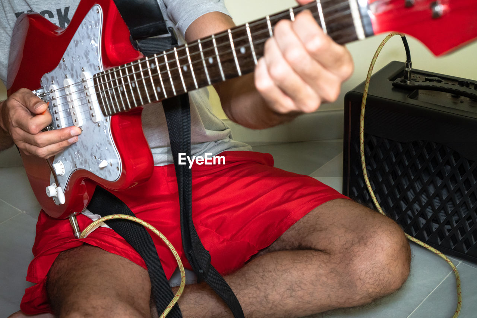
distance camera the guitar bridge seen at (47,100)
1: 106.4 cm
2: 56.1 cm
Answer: 1
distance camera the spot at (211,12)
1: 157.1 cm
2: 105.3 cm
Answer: 2
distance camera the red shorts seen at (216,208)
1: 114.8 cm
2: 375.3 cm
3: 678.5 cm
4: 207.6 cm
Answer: 1
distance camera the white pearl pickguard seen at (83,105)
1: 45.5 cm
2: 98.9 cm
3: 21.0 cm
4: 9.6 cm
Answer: 2
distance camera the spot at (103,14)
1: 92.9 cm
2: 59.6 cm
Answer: 1
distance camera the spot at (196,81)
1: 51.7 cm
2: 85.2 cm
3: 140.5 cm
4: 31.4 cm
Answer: 2
